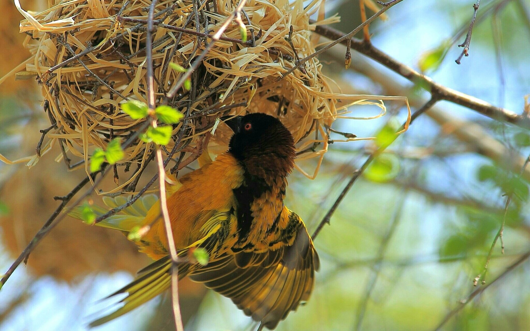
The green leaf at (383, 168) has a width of 14mm.
